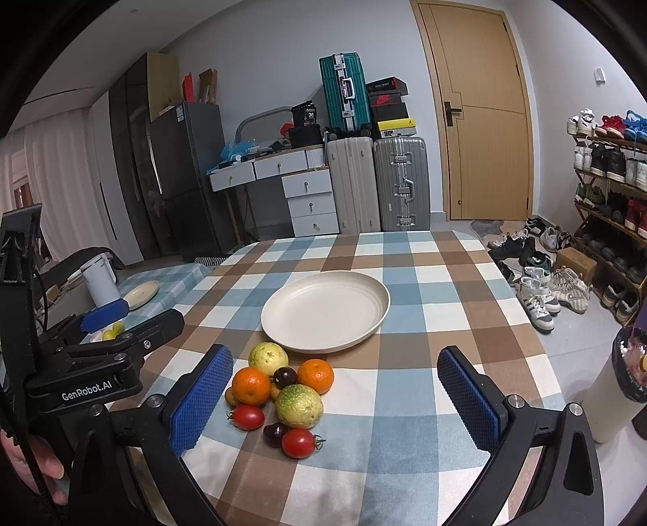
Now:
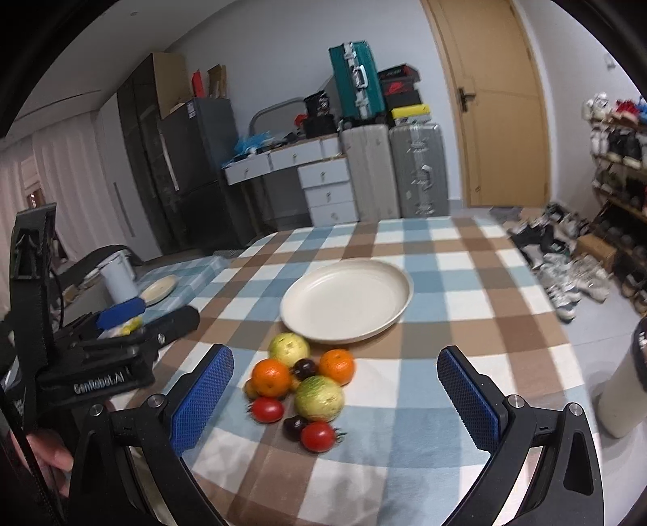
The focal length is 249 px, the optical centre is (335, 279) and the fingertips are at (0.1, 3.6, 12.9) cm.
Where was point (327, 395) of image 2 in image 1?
[306, 403]
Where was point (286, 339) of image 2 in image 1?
[266, 348]
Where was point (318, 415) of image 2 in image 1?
[298, 422]
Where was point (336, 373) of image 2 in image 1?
[315, 382]
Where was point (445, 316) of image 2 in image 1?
[423, 327]
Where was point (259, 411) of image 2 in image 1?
[240, 418]
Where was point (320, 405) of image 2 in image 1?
[300, 412]
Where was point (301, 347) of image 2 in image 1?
[280, 356]
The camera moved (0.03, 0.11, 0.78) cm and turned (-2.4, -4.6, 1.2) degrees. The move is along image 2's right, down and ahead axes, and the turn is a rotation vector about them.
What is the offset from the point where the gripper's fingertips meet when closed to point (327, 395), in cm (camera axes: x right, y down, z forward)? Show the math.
Match in image 1: (306, 403)
Lens distortion: small
Corrected for the turn = (306, 403) rotated by (2.4, 4.6, -1.2) degrees = (329, 390)
Shift in y = 390 - 395 = -5 px, too small to triangulate
Estimated depth ~ 22.2 cm
Right of the camera ~ -0.7 cm
Down from the camera ~ 11.2 cm
Offset = (right, down, depth) - fingertips = (-0.7, 11.2, 22.2) - (0.1, 3.6, 12.9) = (-0.8, 7.6, 9.3) cm
If I closed now, would that point be between the fingertips? no
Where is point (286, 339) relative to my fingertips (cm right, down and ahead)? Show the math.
Match in image 1: (266, 348)
Lens distortion: small
Corrected for the turn = (266, 348) rotated by (2.4, 4.6, -1.2) degrees = (289, 337)
Shift in x = 289 - 286 = 3 px, too small to triangulate
Estimated depth ~ 29.3 cm
Right of the camera ~ -6.0 cm
Down from the camera ~ 7.2 cm
Offset = (right, down, depth) - fingertips = (-6.0, 7.2, 29.3) - (0.1, 3.6, 12.9) = (-6.1, 3.6, 16.4) cm
If I closed now, would that point be between the fingertips? no
